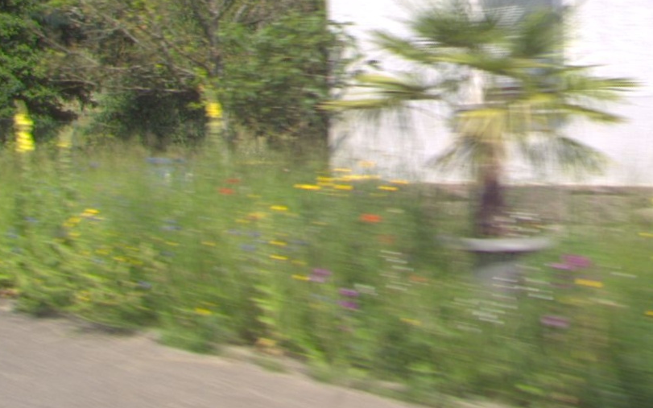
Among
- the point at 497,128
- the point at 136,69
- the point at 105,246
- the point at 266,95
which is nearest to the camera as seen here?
the point at 497,128

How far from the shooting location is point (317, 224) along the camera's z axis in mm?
5225

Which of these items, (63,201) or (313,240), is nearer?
(313,240)

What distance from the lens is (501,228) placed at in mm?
5172

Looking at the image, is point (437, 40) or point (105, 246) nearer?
point (437, 40)

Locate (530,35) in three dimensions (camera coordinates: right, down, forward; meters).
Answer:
(1.32, -1.05, 4.94)

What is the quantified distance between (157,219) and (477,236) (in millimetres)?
2372

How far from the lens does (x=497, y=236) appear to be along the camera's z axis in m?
4.92

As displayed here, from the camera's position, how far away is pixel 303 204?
5.80 m

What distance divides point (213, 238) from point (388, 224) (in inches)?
46.7

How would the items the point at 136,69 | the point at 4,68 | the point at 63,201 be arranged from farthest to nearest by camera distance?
the point at 4,68
the point at 136,69
the point at 63,201

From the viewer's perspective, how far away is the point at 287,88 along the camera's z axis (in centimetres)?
858

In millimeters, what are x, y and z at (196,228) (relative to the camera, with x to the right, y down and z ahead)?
(-831, 145, 5511)

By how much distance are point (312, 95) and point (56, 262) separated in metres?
3.81

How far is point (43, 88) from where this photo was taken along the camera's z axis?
144 feet

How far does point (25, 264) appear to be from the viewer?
6793 mm

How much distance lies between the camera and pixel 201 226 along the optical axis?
5.68 metres

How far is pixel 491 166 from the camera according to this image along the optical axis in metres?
5.21

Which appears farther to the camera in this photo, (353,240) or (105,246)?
(105,246)

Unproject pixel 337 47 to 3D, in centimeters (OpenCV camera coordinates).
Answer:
(14, -172, 906)

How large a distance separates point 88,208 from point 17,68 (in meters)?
46.2

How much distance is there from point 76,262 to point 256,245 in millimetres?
1609

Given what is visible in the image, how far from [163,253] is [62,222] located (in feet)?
4.02
